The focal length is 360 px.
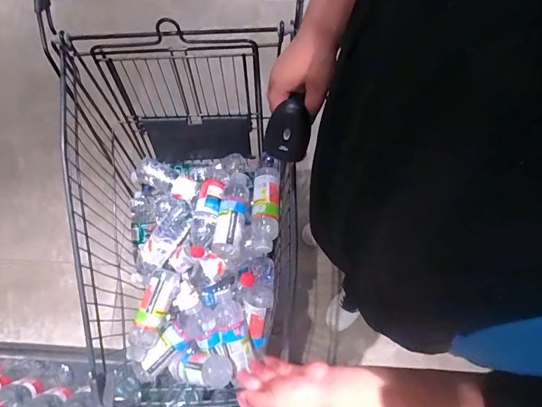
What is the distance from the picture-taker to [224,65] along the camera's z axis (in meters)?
0.747

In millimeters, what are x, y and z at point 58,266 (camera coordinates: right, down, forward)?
(-888, 262, 1507)

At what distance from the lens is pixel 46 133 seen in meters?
1.613

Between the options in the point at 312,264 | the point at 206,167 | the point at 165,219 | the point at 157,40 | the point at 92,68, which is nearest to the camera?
the point at 157,40

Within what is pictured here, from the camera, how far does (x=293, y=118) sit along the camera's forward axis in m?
0.503

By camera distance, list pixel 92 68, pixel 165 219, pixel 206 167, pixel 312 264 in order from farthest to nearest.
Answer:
pixel 312 264 > pixel 206 167 > pixel 165 219 > pixel 92 68

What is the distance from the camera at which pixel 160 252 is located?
34.89 inches

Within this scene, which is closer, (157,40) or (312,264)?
(157,40)

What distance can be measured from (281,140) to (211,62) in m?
0.323

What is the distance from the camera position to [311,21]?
46.7 centimetres

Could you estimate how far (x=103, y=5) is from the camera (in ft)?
4.951

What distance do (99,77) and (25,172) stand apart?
103.2 cm

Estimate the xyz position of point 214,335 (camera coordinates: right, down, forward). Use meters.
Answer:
(-0.129, 0.303, 0.833)

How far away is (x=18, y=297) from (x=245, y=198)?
1230mm

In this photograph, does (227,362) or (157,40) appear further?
(227,362)

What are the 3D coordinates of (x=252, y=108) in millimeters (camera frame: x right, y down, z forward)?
(-44, -227, 867)

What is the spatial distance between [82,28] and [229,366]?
158.6 centimetres

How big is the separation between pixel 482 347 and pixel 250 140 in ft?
2.449

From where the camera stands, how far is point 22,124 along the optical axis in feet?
5.202

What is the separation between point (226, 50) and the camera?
71.1 cm

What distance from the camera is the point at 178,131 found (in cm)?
90.6

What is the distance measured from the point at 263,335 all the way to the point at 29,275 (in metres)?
1.204
